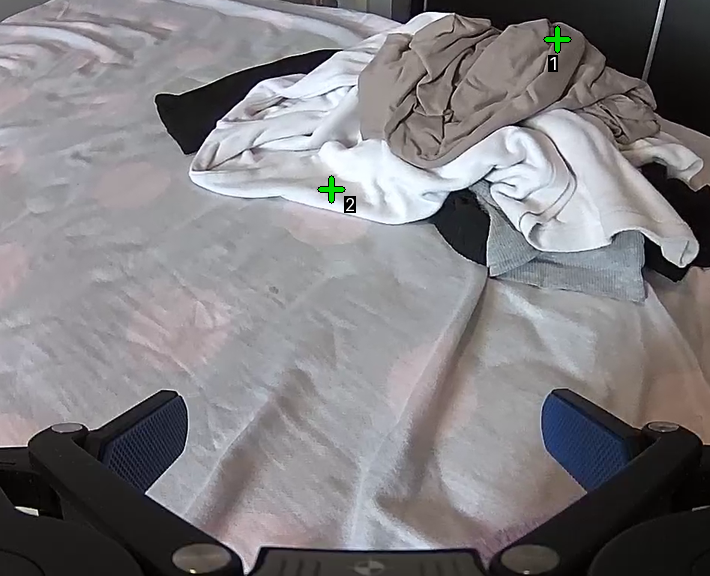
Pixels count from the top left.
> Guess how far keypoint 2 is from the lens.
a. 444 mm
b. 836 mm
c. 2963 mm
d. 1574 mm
a. 444 mm
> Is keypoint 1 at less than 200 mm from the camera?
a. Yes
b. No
b. No
